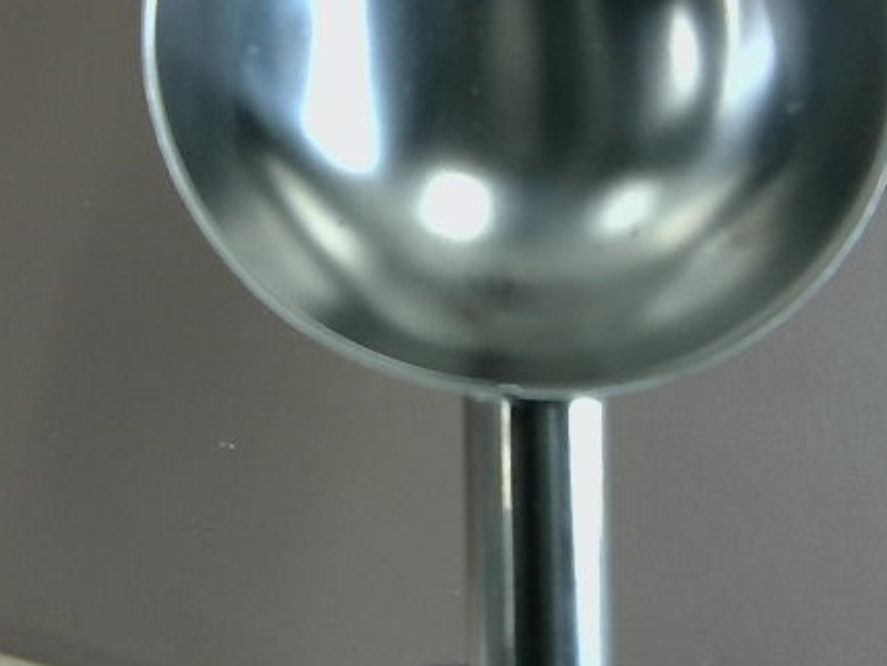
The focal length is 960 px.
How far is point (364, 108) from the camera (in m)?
0.14
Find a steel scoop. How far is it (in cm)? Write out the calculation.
Location: (528, 50)
Edge pixels: (189, 204), (871, 204)
Size in pixels = 871 - 189 = 682 px
Physical size ≈ 10.7 cm
Distance = focal length · physical size / size in pixels = 960 · 10.7 / 682 = 15.1 cm
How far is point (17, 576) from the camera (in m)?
0.34
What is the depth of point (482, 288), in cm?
13.5
